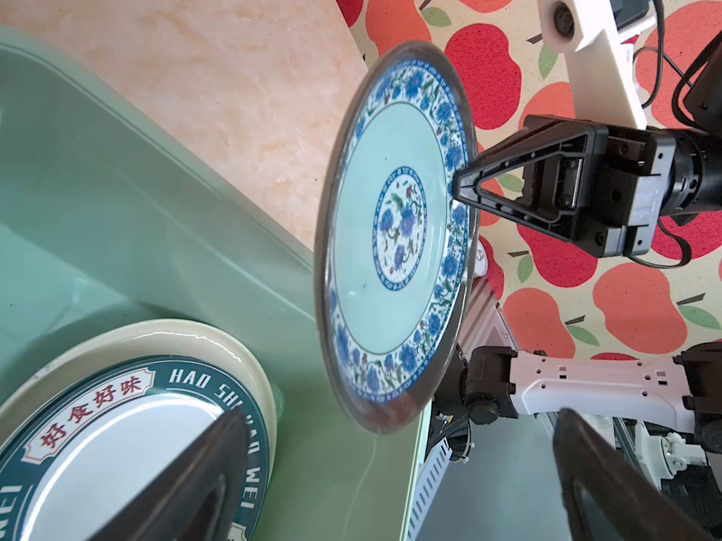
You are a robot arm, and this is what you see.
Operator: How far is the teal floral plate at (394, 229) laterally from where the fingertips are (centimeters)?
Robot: Left 0.3 centimeters
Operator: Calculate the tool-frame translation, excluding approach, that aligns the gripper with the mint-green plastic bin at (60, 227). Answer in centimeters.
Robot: Left 25.3 centimeters and down 4.1 centimeters
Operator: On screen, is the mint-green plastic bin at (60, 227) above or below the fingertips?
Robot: Above
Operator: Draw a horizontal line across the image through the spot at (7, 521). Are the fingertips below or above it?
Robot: Above
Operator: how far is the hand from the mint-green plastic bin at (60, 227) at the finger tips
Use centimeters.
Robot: About 31.1 centimeters
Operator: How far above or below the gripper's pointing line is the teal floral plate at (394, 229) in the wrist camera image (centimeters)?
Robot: Up 1.0 centimeters
